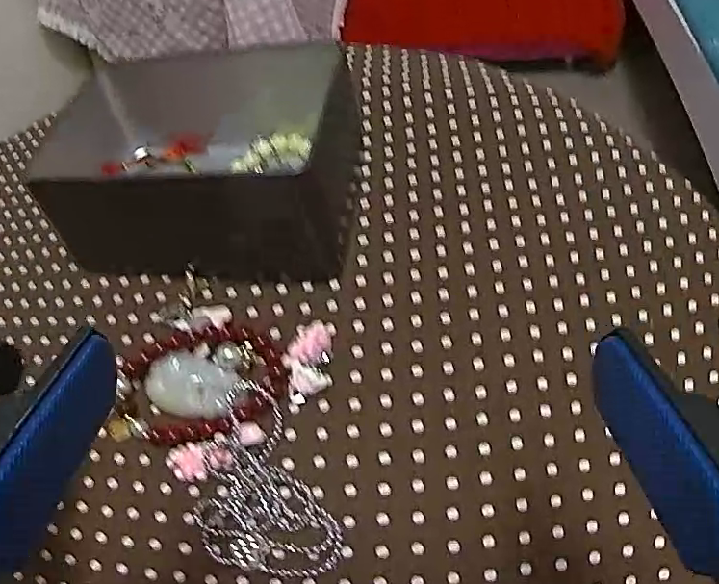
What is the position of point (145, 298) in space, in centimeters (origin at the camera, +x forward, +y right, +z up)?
(27.8, -10.3, -0.6)

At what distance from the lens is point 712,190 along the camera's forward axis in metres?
1.147

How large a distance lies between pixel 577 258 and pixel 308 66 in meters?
0.159

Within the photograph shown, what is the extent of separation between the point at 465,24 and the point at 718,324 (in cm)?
132.0

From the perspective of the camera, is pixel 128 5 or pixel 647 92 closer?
pixel 128 5

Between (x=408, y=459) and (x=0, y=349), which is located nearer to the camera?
(x=0, y=349)

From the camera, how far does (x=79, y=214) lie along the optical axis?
0.836 ft

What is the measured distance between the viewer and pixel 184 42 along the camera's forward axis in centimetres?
102.4

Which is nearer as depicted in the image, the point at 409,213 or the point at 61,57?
the point at 409,213

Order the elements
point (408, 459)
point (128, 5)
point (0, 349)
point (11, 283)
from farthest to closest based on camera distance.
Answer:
point (128, 5) → point (11, 283) → point (408, 459) → point (0, 349)

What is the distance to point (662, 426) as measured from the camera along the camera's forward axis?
0.086 meters

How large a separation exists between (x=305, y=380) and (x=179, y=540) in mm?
81

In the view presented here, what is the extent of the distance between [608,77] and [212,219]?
1.488 m

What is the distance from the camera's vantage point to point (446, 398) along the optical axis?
22.9 cm

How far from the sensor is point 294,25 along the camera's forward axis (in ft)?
3.091

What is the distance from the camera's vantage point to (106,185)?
0.234 metres

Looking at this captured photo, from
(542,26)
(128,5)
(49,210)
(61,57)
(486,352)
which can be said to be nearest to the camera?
(486,352)

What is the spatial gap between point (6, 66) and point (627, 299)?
111.1 cm

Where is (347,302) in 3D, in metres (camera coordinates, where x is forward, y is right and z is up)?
(0.261, -0.005, -0.005)

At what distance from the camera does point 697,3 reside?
0.862 metres

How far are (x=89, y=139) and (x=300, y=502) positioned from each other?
21.8 cm

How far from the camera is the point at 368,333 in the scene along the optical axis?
250 mm

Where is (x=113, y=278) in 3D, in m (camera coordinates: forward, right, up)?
(0.289, -0.126, 0.003)
